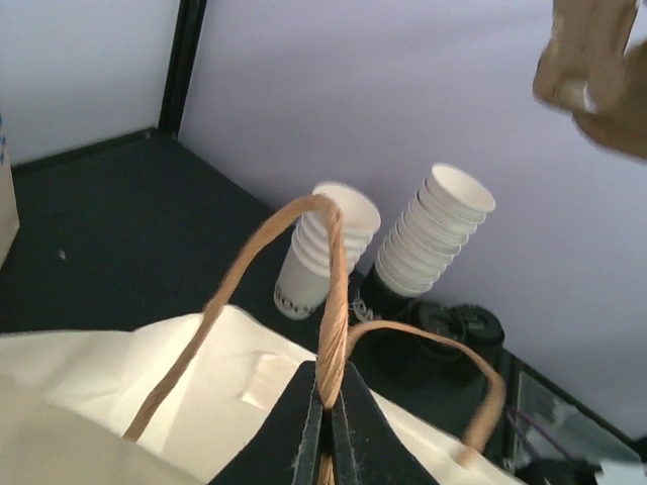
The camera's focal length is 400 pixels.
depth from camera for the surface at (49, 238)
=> Judging by eye, the surface at (49, 238) is 480 mm from the camera.
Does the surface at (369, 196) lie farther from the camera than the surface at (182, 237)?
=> yes
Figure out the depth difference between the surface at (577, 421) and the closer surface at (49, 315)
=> The surface at (577, 421) sits deeper in the scene than the surface at (49, 315), by 221 mm.
